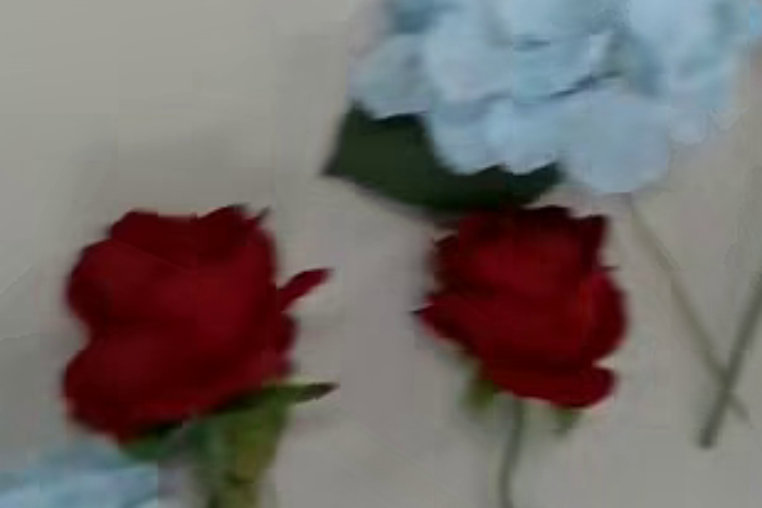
Camera-to-red flower @ 543,302 range?
Approximately 36.5cm.
distance camera the blue flower @ 605,45
36.5cm or so.
How much jaw opening does the red flower @ 543,302 require?
Roughly 7.9cm.
